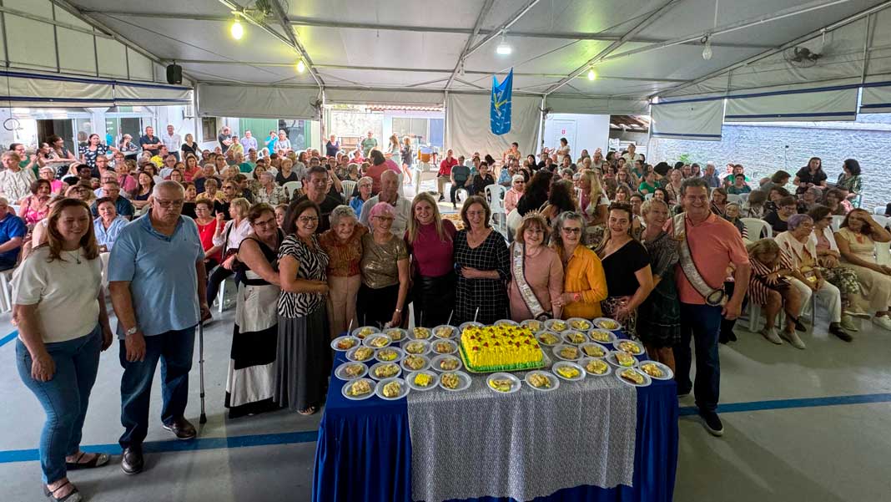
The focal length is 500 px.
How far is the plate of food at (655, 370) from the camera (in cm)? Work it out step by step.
Edges: (638, 365), (673, 375)
True size ≈ 17.6 cm
Size in the image = sqrt((673 - 638)^2 + (375 - 365)^2) = 36 px
Distance = focal length * true size / size in the image = 500 * 17.6 / 36 = 244.4 cm
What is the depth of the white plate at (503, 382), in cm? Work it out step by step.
Edges: (486, 382), (521, 382)
True size ≈ 15.5 cm
Size in the image = 521 - 486 = 35 px
Distance = focal length * true size / size in the image = 500 * 15.5 / 35 = 221.4 cm
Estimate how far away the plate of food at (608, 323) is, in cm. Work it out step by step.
Edges: (592, 320), (621, 326)
True size ≈ 17.4 cm
Size in the image = sqrt((621 - 592)^2 + (326 - 320)^2) = 30 px
Distance = focal length * true size / size in the image = 500 * 17.4 / 30 = 290.0 cm
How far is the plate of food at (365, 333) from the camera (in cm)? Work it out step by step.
Edges: (351, 334), (380, 330)
True size ≈ 16.5 cm
Size in the image = sqrt((380 - 351)^2 + (334 - 330)^2) = 29 px
Distance = focal length * true size / size in the image = 500 * 16.5 / 29 = 284.5 cm
